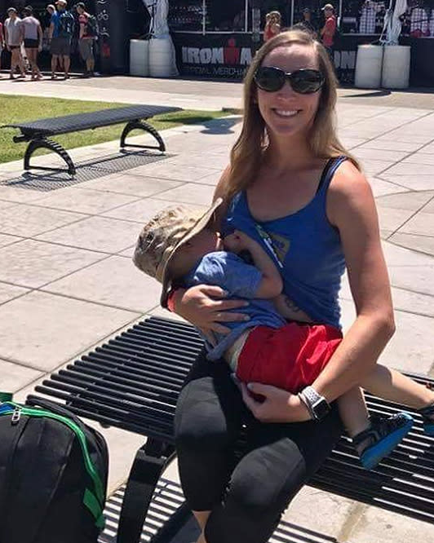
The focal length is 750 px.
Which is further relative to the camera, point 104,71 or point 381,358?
point 104,71

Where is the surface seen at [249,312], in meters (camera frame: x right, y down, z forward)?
(0.10, 0.13, 2.34)

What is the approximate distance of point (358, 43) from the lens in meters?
19.9

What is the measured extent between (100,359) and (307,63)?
1.39m

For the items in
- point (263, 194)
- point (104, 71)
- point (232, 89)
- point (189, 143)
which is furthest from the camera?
point (104, 71)

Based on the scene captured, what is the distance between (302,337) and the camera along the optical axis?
7.34 ft

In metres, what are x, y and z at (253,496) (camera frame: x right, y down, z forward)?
(0.10, 0.59, 1.98)

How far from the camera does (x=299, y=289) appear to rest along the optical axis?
2430 millimetres

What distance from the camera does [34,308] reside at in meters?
4.62

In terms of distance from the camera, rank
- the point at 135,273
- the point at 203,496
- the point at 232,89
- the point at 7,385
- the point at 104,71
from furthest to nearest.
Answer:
the point at 104,71
the point at 232,89
the point at 135,273
the point at 7,385
the point at 203,496

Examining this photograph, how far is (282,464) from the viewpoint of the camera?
80.8 inches

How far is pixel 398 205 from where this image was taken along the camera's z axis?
715 centimetres

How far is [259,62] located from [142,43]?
1956 cm

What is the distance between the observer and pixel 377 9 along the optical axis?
777 inches

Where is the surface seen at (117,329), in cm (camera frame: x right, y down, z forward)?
(-57, 33, 432)

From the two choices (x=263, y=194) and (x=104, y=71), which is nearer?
(x=263, y=194)

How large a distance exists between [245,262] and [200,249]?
0.17m

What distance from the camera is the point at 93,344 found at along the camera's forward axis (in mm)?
4127

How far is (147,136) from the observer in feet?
35.2

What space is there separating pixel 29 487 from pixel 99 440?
0.30m

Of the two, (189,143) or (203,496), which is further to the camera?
(189,143)

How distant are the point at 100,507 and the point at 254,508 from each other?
595 millimetres

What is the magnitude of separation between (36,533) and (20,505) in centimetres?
9
